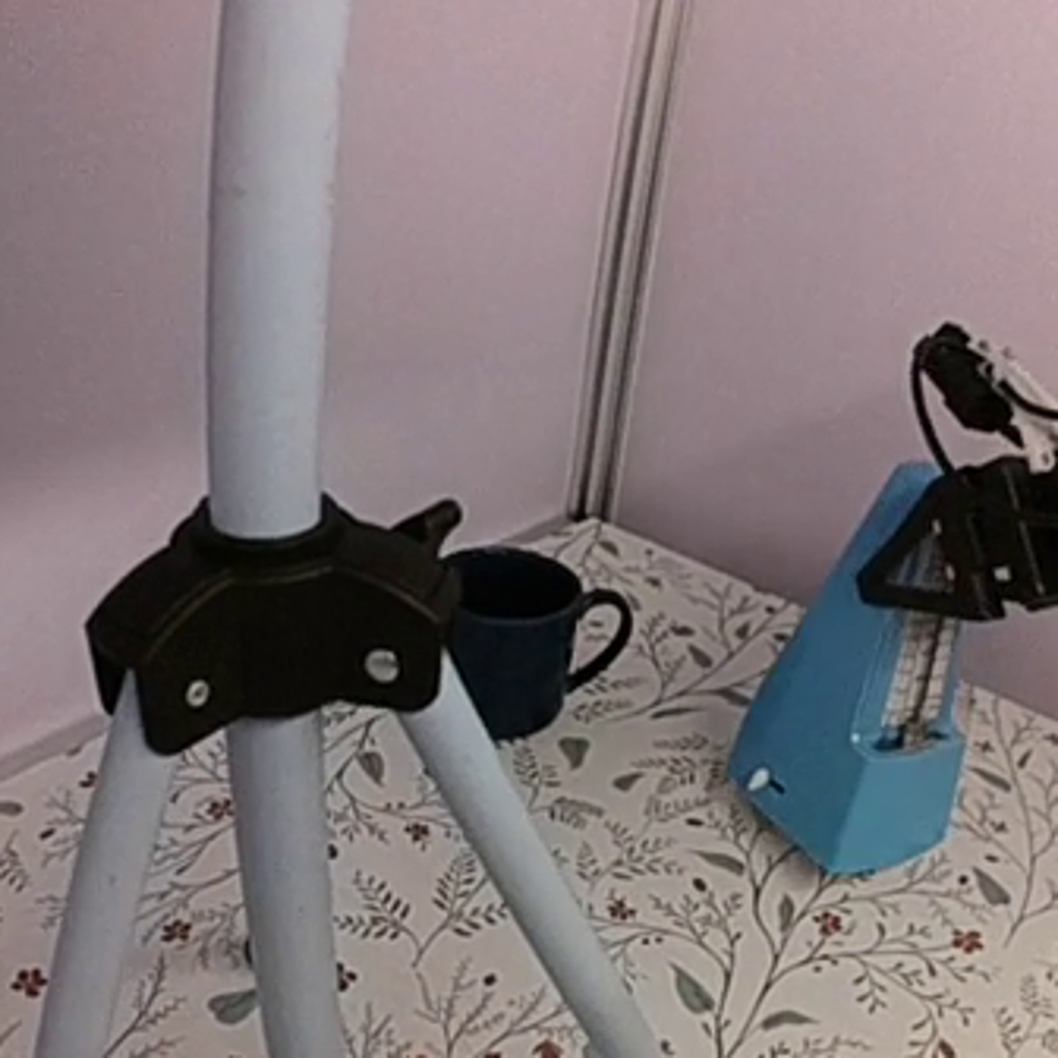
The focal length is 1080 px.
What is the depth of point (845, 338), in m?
0.79
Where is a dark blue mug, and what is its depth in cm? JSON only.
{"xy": [533, 628], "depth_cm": 57.8}
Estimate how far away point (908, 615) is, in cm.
51.2
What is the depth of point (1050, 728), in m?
0.73
